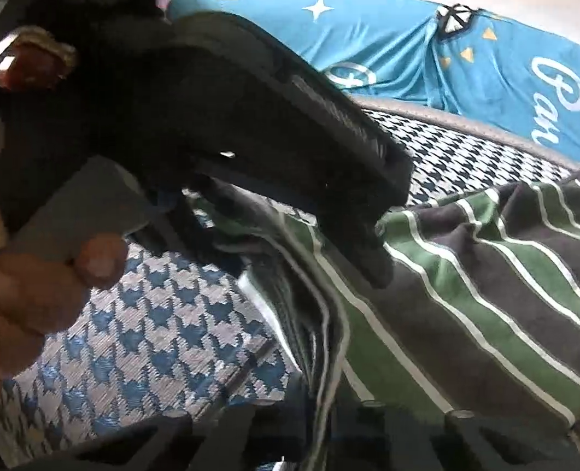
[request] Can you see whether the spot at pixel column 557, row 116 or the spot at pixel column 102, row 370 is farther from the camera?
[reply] spot at pixel column 557, row 116
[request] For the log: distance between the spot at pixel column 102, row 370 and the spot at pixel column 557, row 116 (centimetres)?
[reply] 55.1
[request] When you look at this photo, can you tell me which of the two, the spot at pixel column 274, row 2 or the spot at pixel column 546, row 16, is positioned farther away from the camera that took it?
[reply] spot at pixel column 274, row 2
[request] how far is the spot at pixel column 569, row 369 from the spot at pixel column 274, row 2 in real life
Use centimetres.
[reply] 62.3
